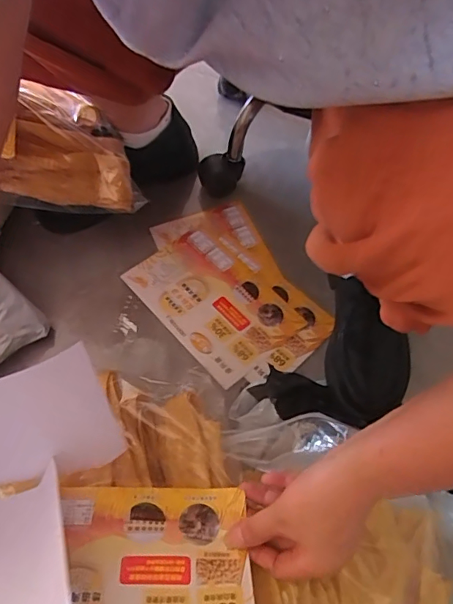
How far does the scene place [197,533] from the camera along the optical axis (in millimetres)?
378

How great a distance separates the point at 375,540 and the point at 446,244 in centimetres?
29.9

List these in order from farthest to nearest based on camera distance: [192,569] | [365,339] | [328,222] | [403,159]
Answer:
[365,339], [192,569], [328,222], [403,159]

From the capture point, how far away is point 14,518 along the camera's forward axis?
1.158 feet

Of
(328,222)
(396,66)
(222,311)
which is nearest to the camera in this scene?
(396,66)

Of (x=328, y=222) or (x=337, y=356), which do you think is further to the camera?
(x=337, y=356)

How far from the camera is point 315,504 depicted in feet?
1.072

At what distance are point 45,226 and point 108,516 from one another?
43.3 cm

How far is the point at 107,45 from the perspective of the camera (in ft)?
1.550

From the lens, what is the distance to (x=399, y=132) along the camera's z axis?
215 mm

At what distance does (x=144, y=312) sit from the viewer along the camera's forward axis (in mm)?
596

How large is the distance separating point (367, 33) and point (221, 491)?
13.66 inches

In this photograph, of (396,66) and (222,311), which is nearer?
(396,66)

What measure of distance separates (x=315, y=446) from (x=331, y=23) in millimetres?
355

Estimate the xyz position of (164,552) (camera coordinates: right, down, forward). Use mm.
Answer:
(-50, 199, 362)

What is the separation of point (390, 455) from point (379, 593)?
17.3 cm

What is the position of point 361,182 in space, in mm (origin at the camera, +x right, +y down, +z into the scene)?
(69, -61, 245)

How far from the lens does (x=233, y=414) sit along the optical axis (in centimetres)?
50.4

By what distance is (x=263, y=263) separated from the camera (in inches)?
25.17

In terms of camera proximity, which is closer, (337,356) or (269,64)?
(269,64)

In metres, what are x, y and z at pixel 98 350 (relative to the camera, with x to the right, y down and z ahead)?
(-0.156, 0.059, 0.563)

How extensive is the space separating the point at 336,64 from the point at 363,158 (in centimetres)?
4.9

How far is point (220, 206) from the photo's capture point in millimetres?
685
